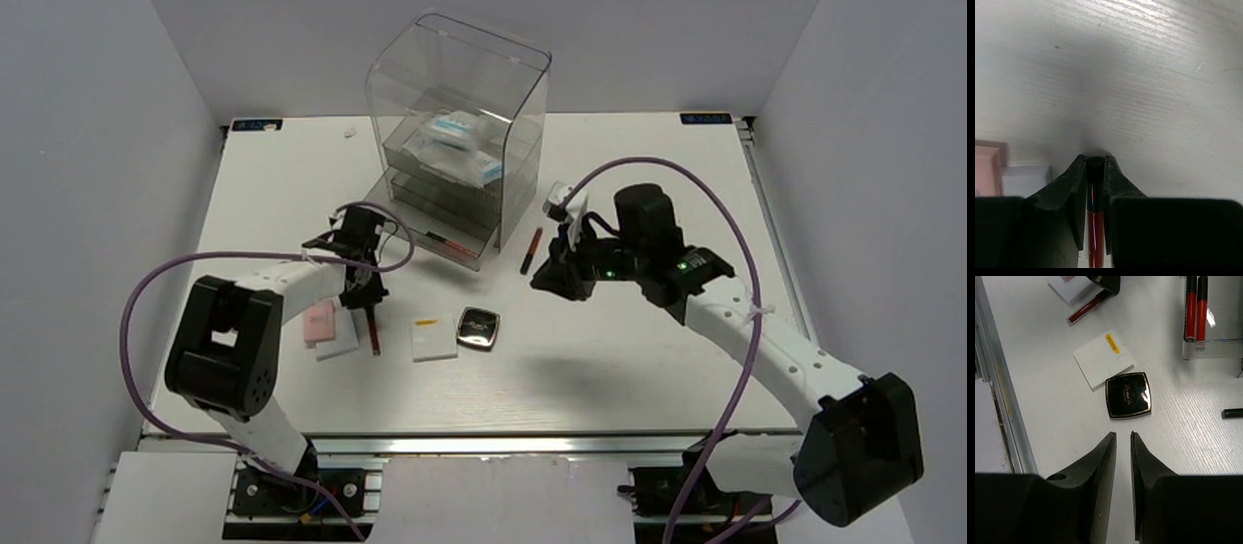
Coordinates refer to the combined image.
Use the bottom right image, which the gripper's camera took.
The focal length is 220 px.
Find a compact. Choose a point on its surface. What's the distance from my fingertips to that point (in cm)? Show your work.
Where the fingertips would meet: pixel (1123, 437), depth ≈ 14.9 cm
Compact: pixel (1128, 394), depth ≈ 32.3 cm
Ahead = object depth - fingertip depth = 32.3 - 14.9 = 17.4 cm
Right of the fingertips ≈ 0.0 cm
Down from the fingertips ≈ -4.4 cm
Straight-line distance = √(ahead² + right² + down²) = √(17.4² + 0.0² + (-4.4)²) = 17.9 cm
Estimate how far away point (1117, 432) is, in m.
0.333
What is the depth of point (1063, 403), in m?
0.357
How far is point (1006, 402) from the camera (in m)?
0.384
